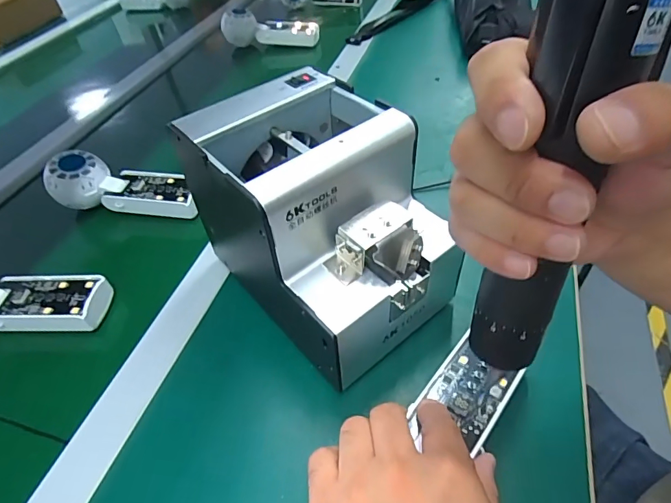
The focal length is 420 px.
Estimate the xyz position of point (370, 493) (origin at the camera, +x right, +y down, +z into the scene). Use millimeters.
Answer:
(16, 106, 185)

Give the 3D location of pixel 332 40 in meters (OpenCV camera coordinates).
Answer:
(-0.006, -0.449, 0.900)

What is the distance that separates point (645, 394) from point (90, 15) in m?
1.539

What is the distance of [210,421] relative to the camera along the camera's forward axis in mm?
302

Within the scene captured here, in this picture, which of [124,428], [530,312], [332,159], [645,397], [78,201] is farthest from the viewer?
[645,397]

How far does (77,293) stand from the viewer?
0.366 m

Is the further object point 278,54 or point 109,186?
point 278,54

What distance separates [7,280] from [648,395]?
1.253 metres

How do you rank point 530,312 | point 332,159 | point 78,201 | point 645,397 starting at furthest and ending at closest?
point 645,397 > point 78,201 > point 332,159 > point 530,312

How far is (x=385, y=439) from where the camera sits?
8.23 inches

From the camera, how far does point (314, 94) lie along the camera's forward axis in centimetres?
31.5

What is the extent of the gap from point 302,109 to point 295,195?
0.346 ft

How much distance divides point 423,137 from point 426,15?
419 mm

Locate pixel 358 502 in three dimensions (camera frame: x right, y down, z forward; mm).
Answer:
(10, 110, 186)

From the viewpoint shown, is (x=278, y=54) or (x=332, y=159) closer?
(x=332, y=159)

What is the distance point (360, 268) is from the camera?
0.902 feet

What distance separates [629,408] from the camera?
1004 millimetres

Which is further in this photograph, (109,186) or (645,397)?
(645,397)

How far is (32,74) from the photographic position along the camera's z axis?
903 millimetres

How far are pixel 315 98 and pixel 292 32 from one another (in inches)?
19.10

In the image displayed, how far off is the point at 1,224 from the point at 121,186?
0.973ft

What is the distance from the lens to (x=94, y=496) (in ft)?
0.873

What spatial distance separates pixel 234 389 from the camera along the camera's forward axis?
316mm
